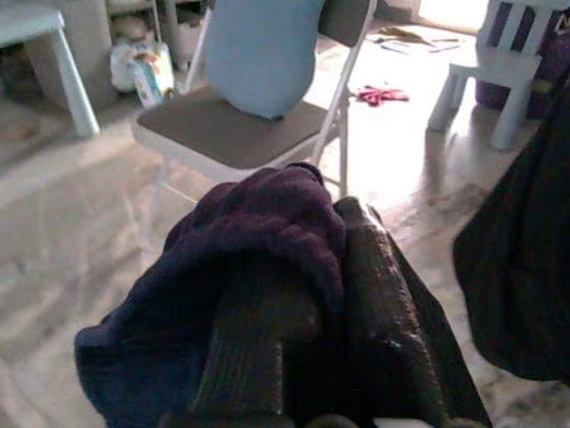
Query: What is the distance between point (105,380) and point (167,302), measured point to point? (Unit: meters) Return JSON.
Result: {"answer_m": 0.032}
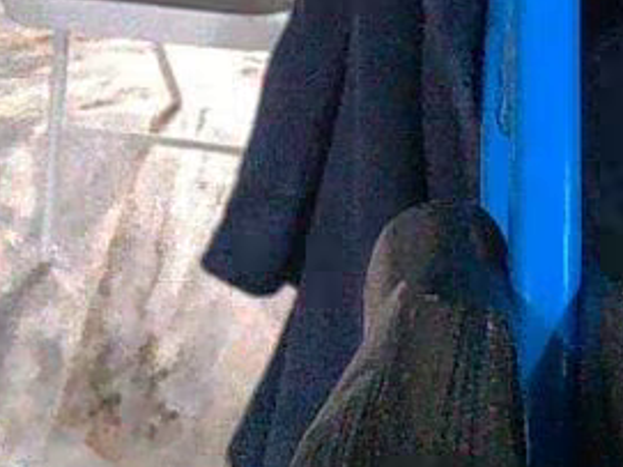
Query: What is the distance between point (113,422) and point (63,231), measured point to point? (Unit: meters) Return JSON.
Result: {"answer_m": 0.355}
